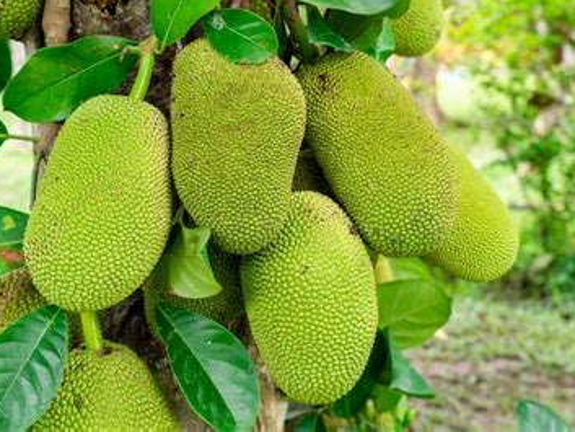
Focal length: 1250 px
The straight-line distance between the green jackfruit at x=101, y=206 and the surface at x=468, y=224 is fifty-three centimetres.
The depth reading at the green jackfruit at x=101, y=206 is one hundred twenty-six centimetres.
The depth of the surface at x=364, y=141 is one hundred forty-five centimetres.
